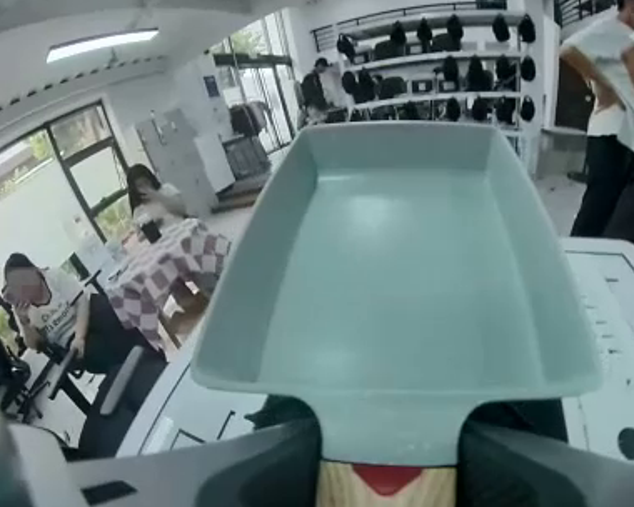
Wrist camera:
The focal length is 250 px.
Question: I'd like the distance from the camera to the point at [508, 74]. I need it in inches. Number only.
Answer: 75.2

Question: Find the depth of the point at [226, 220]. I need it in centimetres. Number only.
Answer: 400.4

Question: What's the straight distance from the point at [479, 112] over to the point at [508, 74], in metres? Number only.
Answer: 0.533

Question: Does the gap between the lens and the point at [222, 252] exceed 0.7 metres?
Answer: Yes.

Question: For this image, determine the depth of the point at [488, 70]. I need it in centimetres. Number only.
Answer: 197.9

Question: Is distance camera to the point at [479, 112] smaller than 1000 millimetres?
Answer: No.

